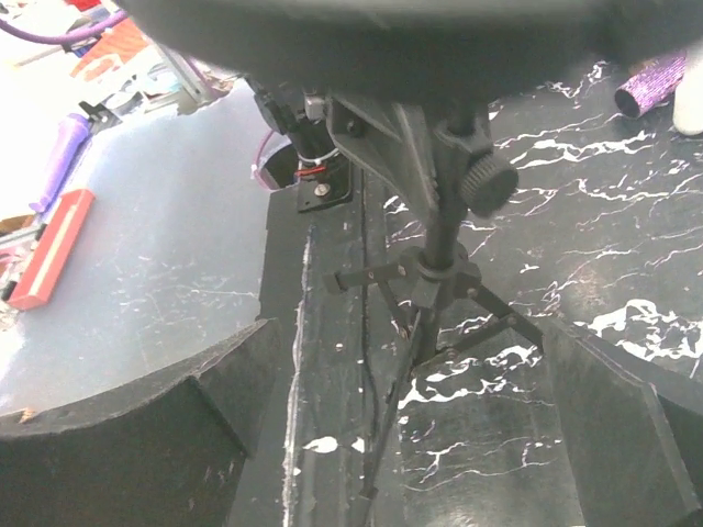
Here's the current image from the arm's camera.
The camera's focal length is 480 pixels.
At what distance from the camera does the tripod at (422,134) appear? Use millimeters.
183 mm, roughly.
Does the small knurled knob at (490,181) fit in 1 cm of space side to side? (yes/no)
No.
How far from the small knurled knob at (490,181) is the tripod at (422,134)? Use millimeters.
35 mm or so.
